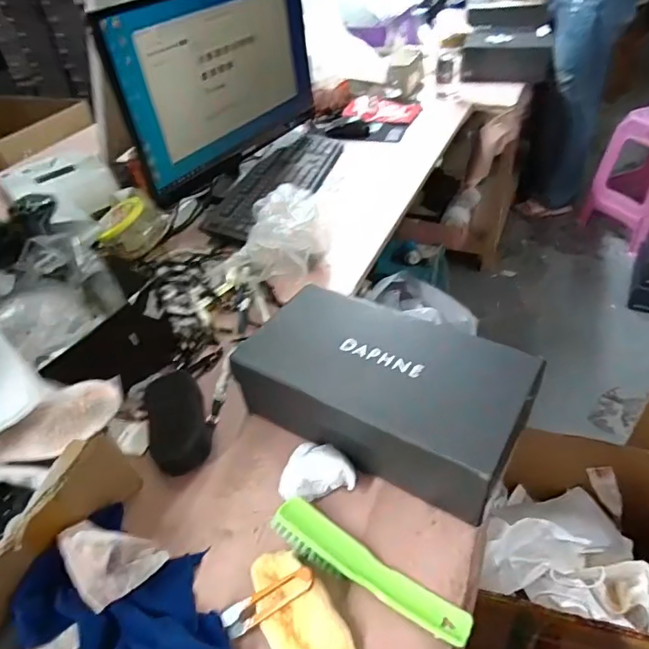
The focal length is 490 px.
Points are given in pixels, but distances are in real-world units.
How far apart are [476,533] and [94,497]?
14.43 inches

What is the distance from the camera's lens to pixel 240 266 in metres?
0.81

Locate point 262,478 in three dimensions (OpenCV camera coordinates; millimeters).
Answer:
(-66, 166, 530)

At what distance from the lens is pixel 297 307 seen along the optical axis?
0.60m

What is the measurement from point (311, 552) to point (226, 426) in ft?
0.64

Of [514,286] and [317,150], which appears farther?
[514,286]

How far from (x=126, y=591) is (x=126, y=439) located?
0.20 meters

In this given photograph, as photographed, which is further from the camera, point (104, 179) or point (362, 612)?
point (104, 179)

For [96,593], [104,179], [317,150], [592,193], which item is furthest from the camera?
[592,193]

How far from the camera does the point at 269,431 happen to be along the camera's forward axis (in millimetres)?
574

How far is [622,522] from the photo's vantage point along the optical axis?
944 mm

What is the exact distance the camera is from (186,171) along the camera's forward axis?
88.9 centimetres

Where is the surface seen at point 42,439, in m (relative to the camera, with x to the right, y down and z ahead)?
(-0.259, 0.105, 0.452)

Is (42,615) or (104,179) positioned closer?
(42,615)

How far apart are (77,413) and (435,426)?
33.3 cm

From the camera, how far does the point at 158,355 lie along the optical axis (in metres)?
0.66

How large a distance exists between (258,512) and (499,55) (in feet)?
4.69

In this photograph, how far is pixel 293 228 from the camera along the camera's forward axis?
2.379 feet

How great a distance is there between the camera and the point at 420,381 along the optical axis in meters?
0.50

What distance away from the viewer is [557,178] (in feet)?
6.55

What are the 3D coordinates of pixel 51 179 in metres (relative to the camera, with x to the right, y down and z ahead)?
(-0.472, -0.250, 0.851)

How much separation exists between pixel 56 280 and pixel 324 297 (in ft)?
1.29

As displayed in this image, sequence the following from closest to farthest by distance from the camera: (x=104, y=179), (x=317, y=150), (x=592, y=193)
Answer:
(x=104, y=179)
(x=317, y=150)
(x=592, y=193)
